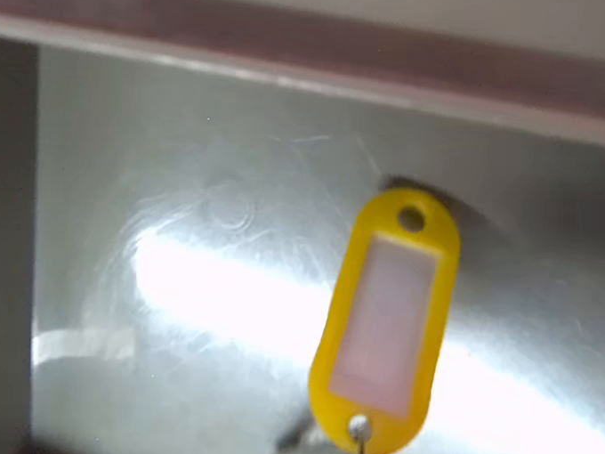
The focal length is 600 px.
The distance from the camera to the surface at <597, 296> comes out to 0.126 metres.
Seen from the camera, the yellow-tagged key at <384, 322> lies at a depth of 0.123 metres.
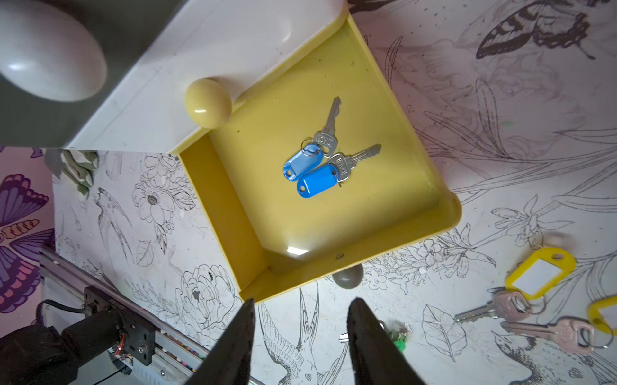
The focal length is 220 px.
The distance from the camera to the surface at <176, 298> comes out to 0.341 metres.
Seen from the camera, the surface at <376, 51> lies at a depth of 0.197 metres.
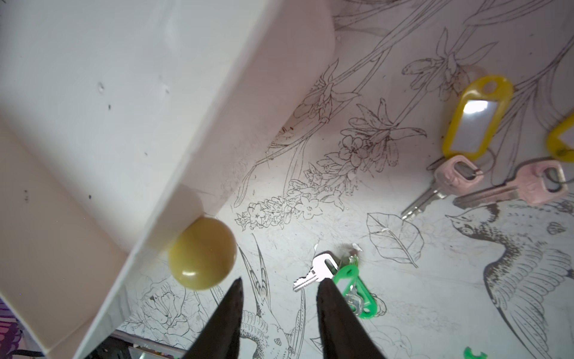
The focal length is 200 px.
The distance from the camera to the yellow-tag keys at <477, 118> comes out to 0.117 metres.
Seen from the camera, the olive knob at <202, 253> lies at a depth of 0.082 metres.
